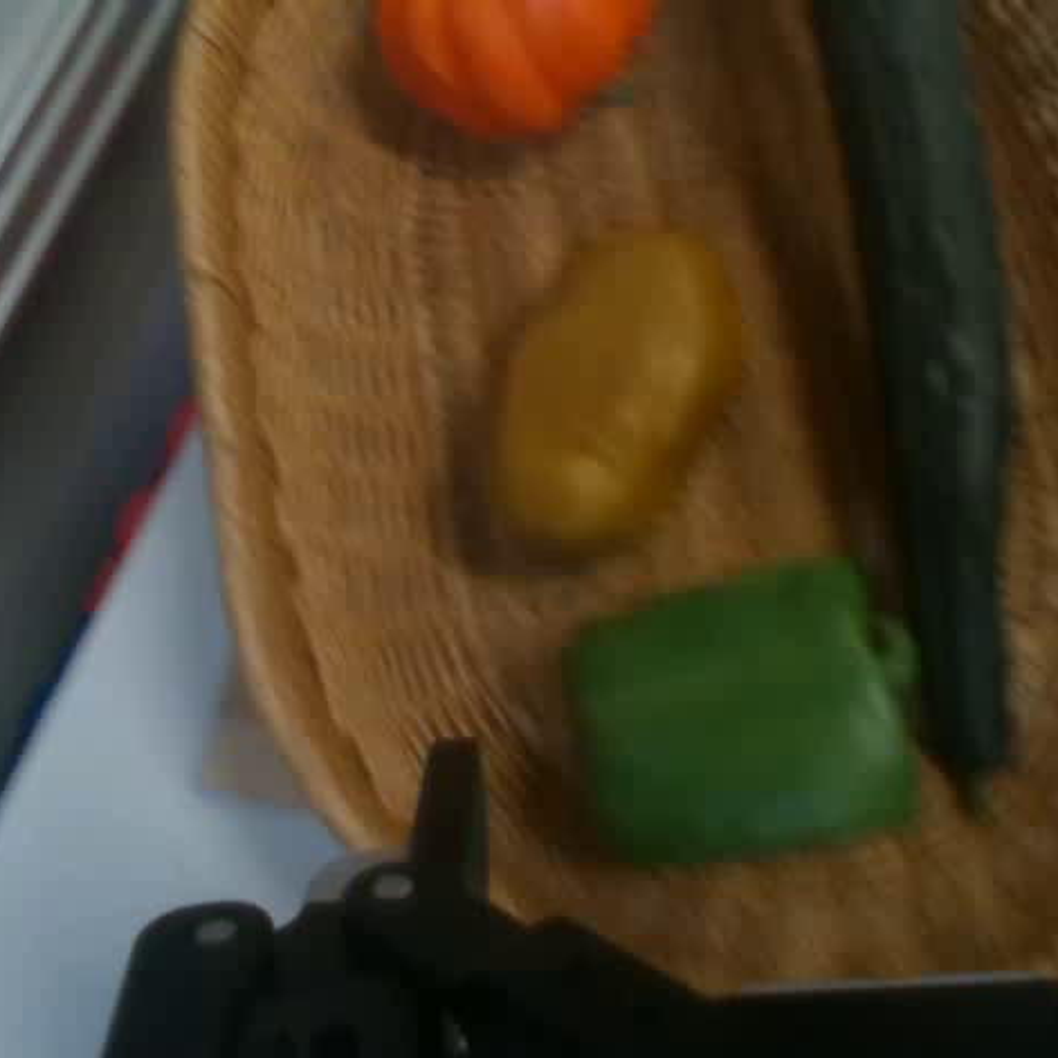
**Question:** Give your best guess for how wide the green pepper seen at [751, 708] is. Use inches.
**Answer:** ~3.2 in.

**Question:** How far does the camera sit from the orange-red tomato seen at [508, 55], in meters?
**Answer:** ~0.365 m.

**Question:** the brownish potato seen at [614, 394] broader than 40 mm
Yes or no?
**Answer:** Yes.

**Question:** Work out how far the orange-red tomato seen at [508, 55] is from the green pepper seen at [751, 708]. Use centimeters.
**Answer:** ~18.5 cm.

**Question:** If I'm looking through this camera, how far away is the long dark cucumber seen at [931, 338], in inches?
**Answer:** ~13.0 in.

